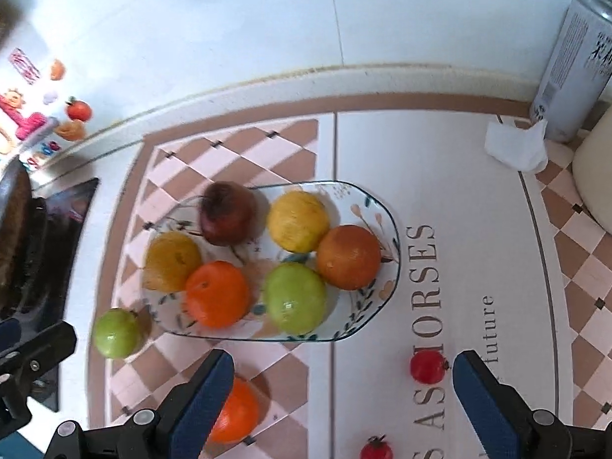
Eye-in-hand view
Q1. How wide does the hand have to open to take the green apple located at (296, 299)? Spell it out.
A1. Five centimetres.

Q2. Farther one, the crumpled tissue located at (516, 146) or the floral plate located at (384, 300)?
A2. The crumpled tissue.

